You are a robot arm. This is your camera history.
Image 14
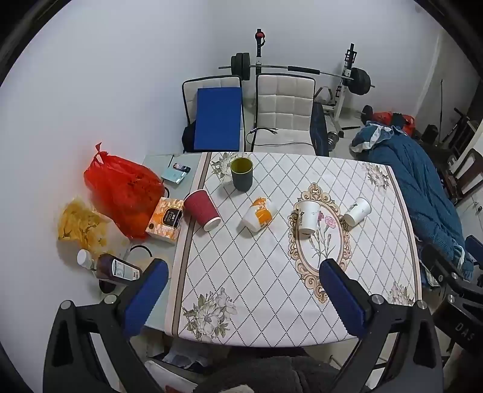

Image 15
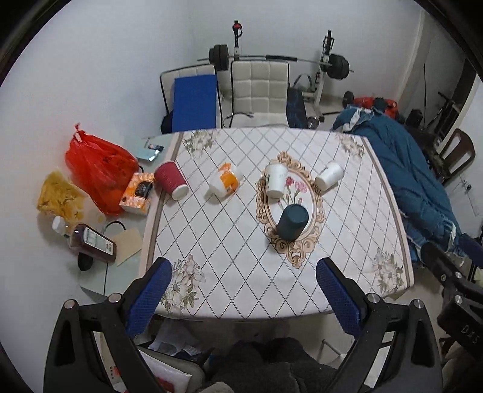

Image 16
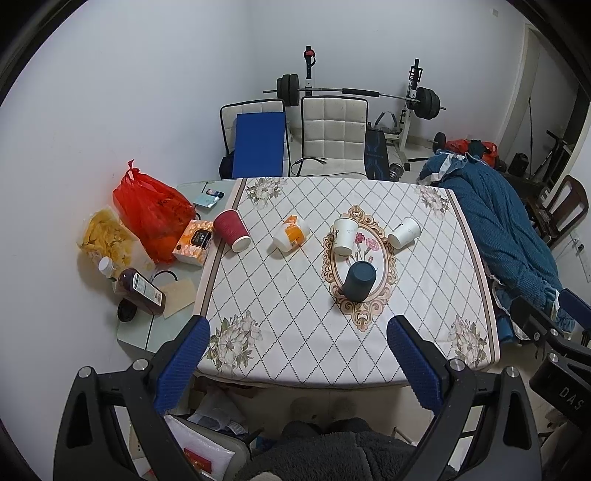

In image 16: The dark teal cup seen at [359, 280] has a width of 6.4cm.
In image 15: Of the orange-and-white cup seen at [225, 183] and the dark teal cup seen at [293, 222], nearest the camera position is the dark teal cup.
